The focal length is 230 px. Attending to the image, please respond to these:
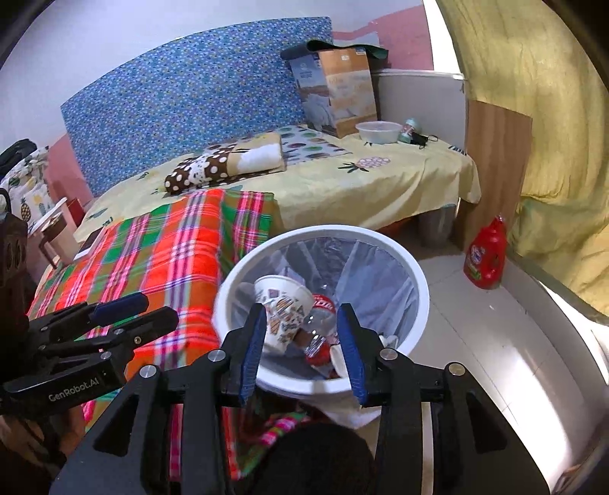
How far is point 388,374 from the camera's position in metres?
0.07

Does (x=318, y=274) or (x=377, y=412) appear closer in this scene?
(x=377, y=412)

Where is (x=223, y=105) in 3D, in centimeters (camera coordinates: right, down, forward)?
(-45.6, -91.5, 119.1)

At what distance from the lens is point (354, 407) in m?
0.21

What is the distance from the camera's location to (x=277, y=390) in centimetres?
17.8

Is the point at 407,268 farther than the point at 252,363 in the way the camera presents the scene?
Yes

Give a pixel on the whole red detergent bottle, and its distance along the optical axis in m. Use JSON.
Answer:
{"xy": [485, 259], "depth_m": 0.686}

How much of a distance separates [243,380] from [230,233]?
0.44 metres

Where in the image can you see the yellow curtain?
[541,114]

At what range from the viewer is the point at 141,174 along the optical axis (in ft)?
3.96

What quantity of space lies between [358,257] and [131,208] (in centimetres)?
96.0

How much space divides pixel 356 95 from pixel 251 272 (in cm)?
115.6

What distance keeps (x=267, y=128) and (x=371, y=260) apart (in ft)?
4.43

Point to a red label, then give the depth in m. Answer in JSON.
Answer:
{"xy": [324, 303], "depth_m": 0.302}

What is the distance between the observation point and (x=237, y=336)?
0.285ft

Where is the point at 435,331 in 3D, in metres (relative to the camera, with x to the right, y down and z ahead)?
(0.471, 0.267, 0.674)

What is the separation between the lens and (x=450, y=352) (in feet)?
1.97

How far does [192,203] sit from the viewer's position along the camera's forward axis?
19.08 inches

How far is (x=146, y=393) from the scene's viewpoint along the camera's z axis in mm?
51

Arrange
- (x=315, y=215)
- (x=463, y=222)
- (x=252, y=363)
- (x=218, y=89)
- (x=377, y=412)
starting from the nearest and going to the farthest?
1. (x=252, y=363)
2. (x=377, y=412)
3. (x=315, y=215)
4. (x=463, y=222)
5. (x=218, y=89)
